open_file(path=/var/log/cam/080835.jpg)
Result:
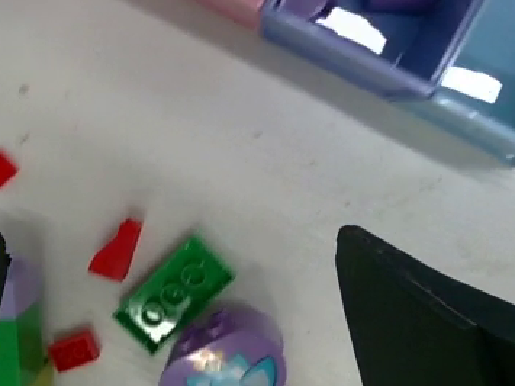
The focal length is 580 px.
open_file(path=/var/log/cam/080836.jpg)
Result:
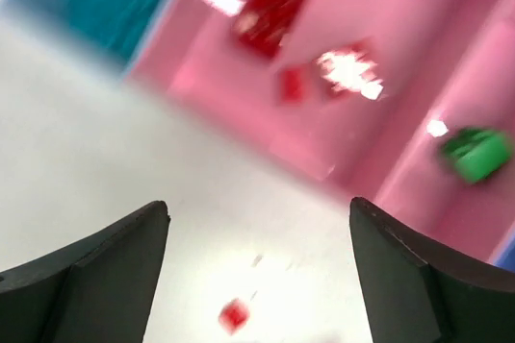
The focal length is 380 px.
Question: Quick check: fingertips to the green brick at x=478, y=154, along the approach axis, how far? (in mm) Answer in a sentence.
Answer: The fingertips would draw level with the green brick at x=478, y=154 after a forward move of 73 mm.

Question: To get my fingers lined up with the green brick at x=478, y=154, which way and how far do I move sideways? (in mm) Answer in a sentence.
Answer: To be in line with the green brick at x=478, y=154, the fingertips should slide 136 mm to the right.

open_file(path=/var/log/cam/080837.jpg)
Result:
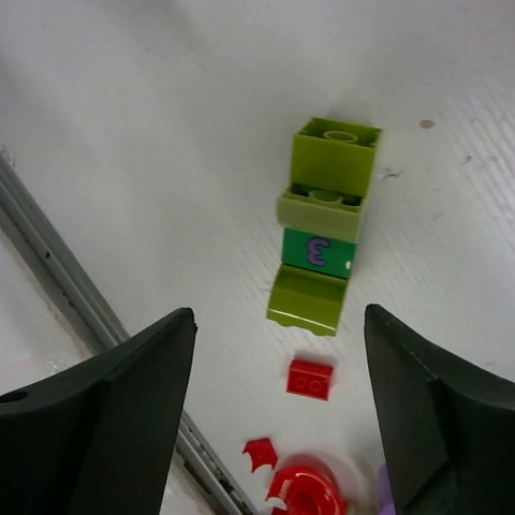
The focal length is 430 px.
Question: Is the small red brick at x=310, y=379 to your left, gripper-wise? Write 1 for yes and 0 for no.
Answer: 0

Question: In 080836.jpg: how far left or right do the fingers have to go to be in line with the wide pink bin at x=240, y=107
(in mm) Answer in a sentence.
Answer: The side offset from the fingertips to the wide pink bin at x=240, y=107 works out to 15 mm to the left.

